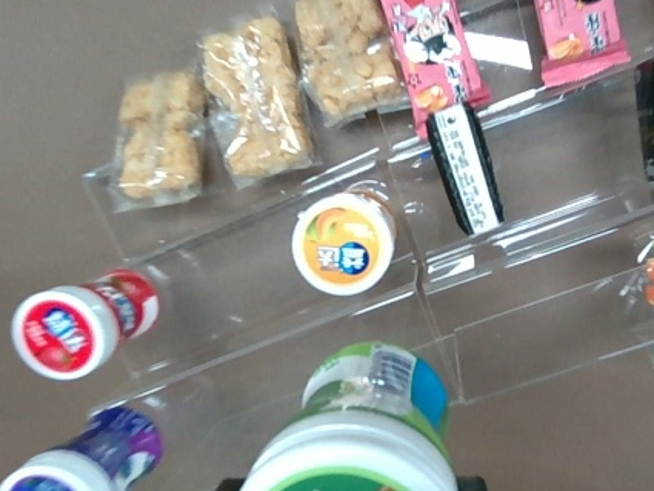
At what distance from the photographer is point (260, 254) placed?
20.21 inches

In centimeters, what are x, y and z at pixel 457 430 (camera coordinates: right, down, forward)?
(11.6, 16.4, 50.5)

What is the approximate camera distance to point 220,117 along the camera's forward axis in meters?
0.471

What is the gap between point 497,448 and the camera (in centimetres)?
50.0

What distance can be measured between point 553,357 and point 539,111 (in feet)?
0.666

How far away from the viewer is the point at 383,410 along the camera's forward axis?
0.486ft

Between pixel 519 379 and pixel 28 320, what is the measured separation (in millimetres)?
368

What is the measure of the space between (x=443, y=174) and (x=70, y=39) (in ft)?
1.143

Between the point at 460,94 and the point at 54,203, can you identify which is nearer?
the point at 460,94

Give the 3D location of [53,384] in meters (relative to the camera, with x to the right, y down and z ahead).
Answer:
(-0.252, 0.129, 0.568)

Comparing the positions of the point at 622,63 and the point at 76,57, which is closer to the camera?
the point at 622,63

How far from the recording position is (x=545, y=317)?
477 mm

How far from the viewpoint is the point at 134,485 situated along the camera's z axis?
357mm

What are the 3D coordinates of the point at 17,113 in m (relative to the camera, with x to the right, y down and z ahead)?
(-0.256, -0.109, 0.536)

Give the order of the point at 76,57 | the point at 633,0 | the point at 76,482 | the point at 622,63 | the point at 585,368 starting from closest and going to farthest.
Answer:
the point at 76,482
the point at 622,63
the point at 633,0
the point at 585,368
the point at 76,57

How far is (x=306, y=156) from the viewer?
44.2 centimetres

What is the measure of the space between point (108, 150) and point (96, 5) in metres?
0.113

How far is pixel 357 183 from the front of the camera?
19.19 inches

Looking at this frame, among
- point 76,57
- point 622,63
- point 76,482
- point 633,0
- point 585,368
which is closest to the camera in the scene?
point 76,482

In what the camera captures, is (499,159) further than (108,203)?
No

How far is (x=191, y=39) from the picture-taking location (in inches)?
19.70

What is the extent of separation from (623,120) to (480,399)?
0.252 metres

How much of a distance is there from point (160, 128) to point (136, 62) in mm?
81
